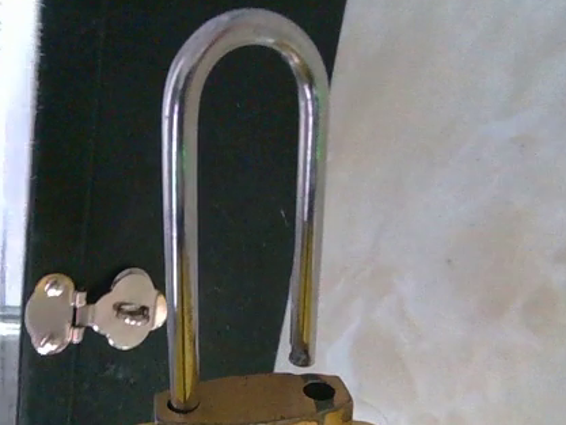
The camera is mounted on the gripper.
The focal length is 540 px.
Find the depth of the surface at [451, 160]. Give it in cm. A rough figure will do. 13 cm.
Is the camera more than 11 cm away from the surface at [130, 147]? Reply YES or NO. YES
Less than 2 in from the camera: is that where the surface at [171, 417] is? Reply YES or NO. NO
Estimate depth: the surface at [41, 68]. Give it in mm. Roughly 122 mm from the viewpoint.
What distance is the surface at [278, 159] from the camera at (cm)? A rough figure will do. 17 cm from the camera.
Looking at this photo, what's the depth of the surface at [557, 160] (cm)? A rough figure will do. 11 cm or so.
